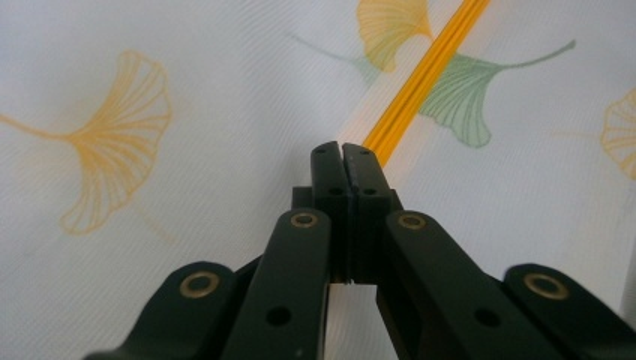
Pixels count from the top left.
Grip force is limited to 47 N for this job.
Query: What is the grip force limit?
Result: The grip force limit is 47 N.
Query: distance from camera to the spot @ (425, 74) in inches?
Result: 5.1 inches
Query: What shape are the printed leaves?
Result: The printed leaves are fan-shaped.
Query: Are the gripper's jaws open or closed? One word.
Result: Closed
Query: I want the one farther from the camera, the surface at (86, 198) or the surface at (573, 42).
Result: the surface at (573, 42)
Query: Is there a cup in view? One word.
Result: No
